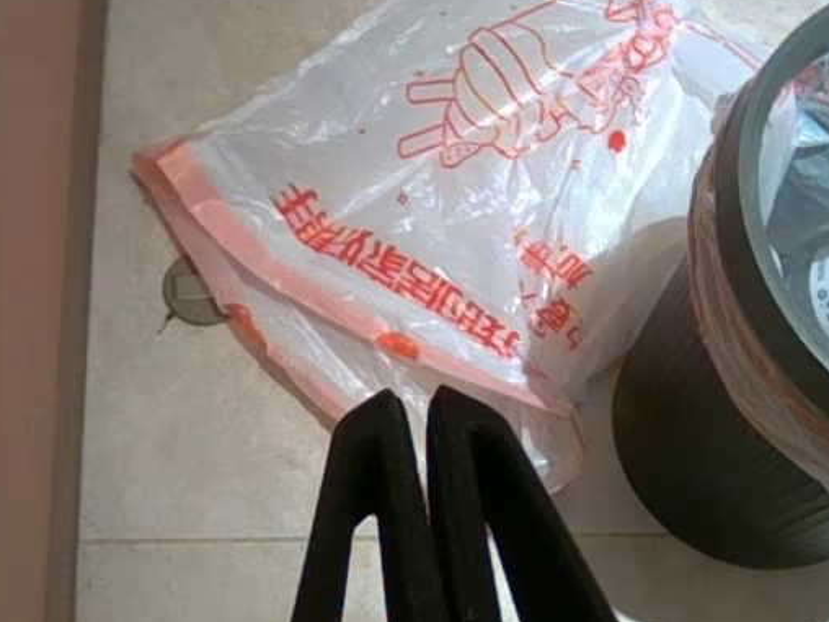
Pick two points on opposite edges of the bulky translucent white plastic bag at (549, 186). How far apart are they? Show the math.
Physical size ≈ 41.2 cm
Edge pixels: (279, 366), (755, 49)
Size in pixels = √((755 − 279)² + (366 − 49)²) = 572 px
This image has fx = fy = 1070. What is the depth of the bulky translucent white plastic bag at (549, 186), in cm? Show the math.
Distance = focal length × physical size ÷ size in pixels = 1070 × 41.2 ÷ 572 = 77.1 cm
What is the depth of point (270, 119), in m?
0.736
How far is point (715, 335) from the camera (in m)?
0.474
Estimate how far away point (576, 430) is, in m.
0.692
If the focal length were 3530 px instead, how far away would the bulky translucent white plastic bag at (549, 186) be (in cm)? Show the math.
Distance = focal length × physical size ÷ size in pixels = 3530 × 41.2 ÷ 572 = 254.3 cm
